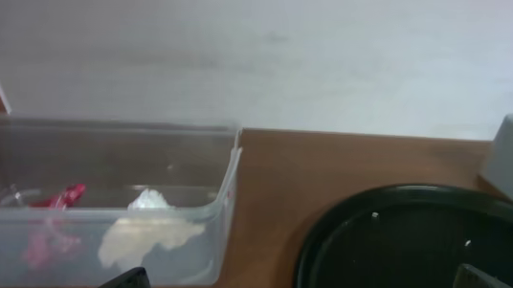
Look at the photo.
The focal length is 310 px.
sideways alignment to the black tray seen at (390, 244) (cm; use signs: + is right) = 9.7
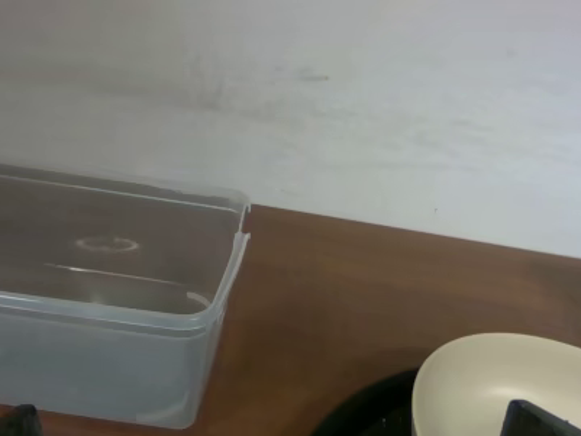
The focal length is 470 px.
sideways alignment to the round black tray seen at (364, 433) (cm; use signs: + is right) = 5.8
